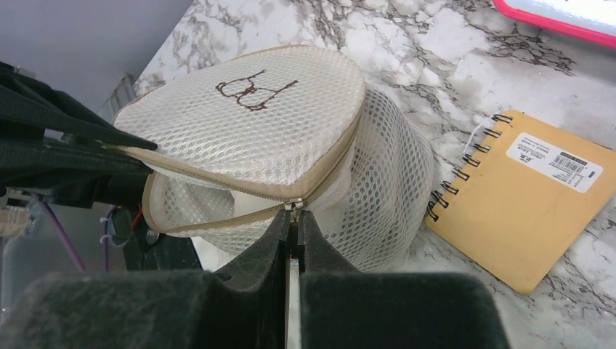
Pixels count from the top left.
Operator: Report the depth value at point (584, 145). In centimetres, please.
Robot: 19.9
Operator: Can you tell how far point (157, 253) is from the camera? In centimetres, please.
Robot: 42.4
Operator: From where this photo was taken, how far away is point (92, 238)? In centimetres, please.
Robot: 52.7
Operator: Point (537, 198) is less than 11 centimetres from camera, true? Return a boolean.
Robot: false
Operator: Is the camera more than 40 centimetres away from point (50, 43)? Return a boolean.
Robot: true
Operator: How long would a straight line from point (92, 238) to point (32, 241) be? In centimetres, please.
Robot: 27.9
